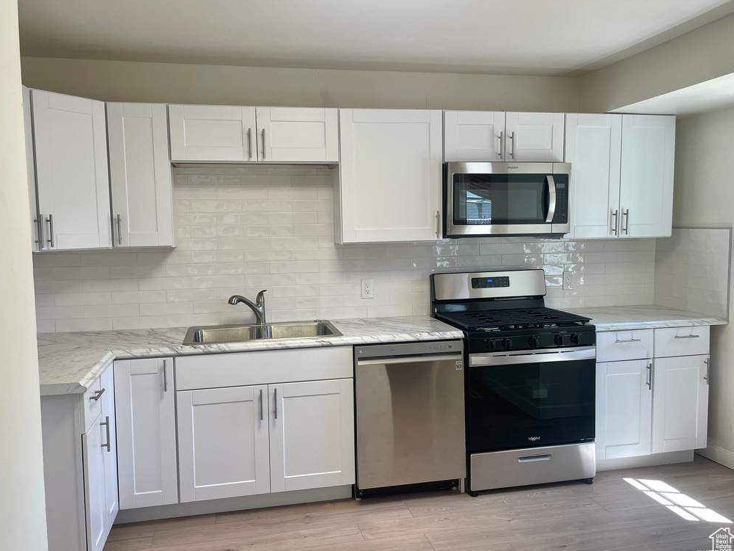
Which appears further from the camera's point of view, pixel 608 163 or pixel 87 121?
pixel 608 163

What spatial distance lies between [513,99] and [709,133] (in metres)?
1.23

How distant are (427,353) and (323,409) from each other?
2.08 ft

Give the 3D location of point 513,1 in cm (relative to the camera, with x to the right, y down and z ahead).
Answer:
(64, -120, 248)

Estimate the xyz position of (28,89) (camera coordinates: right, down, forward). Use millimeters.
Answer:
(-1547, -849, 2595)

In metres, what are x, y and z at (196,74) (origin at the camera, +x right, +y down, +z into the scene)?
(-1.01, -1.19, 3.36)

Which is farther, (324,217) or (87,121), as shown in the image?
(324,217)

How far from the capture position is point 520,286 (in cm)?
376

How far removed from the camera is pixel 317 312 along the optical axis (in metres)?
3.55

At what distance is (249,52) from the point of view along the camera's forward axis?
314 cm

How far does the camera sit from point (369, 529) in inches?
111

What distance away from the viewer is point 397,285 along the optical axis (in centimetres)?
365

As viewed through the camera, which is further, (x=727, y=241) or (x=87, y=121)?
(x=727, y=241)

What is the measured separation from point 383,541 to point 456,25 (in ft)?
8.27

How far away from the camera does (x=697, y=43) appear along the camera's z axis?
287cm

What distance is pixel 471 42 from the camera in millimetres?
3044

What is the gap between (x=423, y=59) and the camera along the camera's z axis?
3.35 m

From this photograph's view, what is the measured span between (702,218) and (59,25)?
150 inches

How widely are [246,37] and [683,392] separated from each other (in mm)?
3228

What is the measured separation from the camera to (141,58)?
3.22 metres

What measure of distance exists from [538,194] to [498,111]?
22.0 inches
